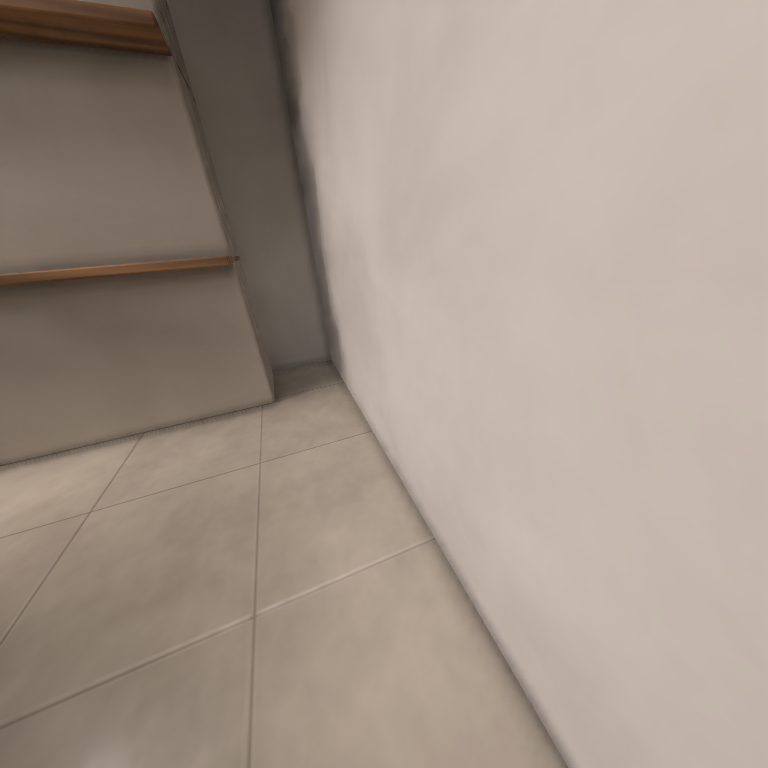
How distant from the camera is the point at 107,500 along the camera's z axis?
2.358 ft

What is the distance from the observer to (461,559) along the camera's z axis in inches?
18.31

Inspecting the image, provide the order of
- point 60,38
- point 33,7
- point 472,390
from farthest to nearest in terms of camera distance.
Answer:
point 60,38 > point 33,7 > point 472,390

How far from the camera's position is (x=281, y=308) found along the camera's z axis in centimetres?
129.7

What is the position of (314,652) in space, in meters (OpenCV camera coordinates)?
(-0.106, 0.411, 0.420)

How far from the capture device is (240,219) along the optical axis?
1.108m

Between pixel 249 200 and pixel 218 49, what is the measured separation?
0.418 m

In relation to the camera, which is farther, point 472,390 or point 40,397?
point 40,397

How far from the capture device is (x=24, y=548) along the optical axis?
612mm

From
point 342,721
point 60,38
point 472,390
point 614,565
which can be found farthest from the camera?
point 60,38

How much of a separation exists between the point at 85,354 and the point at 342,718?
1.107 m

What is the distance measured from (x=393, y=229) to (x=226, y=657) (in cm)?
70.8

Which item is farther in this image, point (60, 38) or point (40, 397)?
point (40, 397)

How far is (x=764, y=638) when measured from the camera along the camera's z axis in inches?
5.42

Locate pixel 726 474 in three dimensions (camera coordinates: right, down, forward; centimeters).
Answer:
(17.1, 4.5, 13.7)

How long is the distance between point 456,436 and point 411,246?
27.4cm

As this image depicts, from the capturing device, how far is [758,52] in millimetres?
103

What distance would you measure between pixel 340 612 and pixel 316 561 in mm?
104

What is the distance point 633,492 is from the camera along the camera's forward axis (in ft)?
0.593

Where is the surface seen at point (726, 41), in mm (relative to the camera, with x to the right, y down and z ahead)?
(136, -136, 109)

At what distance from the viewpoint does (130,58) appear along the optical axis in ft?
2.100

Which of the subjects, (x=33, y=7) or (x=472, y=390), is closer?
(x=472, y=390)

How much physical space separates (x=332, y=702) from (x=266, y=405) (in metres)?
0.901
